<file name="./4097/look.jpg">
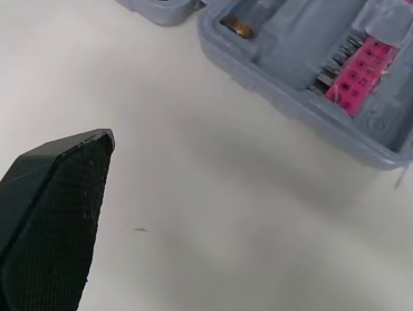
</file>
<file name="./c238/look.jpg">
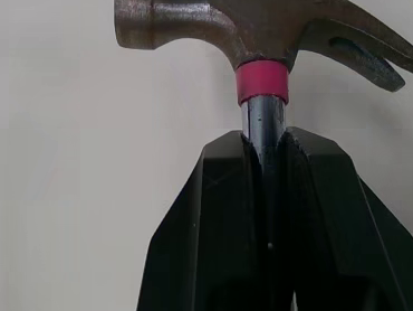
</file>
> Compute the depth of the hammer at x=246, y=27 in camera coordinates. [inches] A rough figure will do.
Approximately 4 in.
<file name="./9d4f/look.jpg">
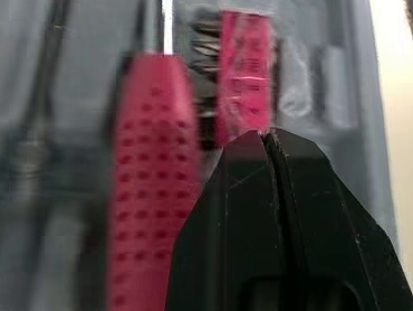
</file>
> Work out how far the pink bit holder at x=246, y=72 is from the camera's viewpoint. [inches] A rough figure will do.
Approximately 5 in.
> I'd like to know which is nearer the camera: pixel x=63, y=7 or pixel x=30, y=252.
Pixel x=30, y=252.
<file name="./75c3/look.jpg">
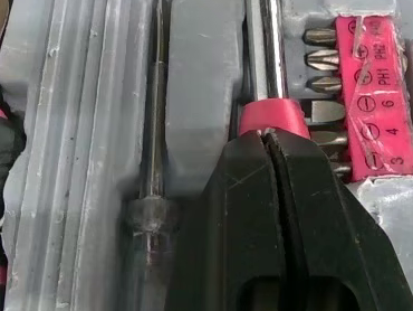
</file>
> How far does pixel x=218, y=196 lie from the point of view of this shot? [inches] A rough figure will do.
Approximately 3 in.
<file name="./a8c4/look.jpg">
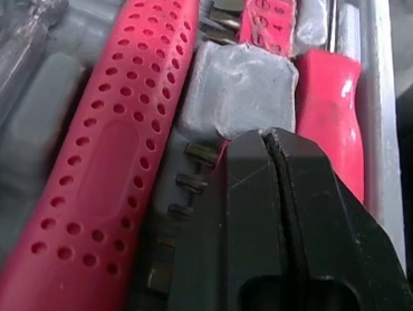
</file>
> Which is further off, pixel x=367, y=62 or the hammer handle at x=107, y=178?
Pixel x=367, y=62.
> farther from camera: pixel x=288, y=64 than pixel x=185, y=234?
Yes.
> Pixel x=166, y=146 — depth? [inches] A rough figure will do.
Approximately 4 in.
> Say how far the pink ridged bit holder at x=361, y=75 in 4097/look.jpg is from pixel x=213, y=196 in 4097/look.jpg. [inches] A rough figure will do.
Approximately 4 in.
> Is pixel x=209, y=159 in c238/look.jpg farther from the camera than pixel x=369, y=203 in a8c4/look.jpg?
No.
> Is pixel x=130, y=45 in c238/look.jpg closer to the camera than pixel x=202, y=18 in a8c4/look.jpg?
Yes.
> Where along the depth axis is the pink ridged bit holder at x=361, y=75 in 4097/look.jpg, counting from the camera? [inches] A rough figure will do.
Approximately 8 in.
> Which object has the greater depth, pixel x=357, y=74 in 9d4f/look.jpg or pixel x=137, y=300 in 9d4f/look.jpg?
Pixel x=357, y=74 in 9d4f/look.jpg.
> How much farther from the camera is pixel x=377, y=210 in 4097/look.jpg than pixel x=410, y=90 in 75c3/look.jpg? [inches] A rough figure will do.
3 in.
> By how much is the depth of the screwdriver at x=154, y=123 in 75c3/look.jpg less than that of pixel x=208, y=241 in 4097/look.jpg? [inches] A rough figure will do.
3 in.
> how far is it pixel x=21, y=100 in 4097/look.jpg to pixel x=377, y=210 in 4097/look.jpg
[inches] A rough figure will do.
Approximately 7 in.
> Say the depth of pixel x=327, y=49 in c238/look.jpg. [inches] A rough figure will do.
Approximately 4 in.
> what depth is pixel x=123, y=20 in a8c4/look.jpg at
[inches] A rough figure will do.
Approximately 4 in.
